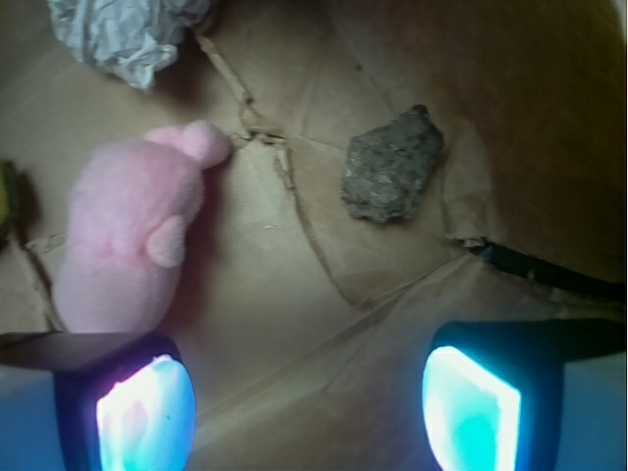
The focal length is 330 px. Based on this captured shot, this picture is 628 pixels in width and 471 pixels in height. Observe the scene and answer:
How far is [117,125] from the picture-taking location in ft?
0.422

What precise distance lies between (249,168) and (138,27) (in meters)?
0.059

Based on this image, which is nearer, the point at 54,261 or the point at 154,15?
the point at 154,15

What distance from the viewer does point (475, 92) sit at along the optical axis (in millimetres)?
117

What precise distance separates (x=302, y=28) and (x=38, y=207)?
132 mm

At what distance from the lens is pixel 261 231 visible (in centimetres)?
13.1

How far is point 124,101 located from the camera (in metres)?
0.128

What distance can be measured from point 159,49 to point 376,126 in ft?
0.278

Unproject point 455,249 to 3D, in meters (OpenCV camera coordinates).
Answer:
(0.061, 0.004, 0.124)

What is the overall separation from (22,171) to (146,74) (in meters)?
0.076

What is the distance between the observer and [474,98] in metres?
0.118

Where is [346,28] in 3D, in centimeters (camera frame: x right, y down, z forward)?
(2.0, -8.8, 13.1)

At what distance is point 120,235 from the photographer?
8.9 centimetres

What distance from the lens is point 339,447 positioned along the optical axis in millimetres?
125

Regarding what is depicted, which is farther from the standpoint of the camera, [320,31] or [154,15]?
[320,31]

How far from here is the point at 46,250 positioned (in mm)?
127

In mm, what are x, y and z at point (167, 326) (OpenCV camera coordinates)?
(-53, 35, 130)

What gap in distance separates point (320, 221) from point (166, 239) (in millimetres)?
60

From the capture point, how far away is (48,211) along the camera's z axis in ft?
0.417

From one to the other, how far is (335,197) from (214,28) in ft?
0.277

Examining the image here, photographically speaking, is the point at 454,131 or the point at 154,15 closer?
the point at 154,15
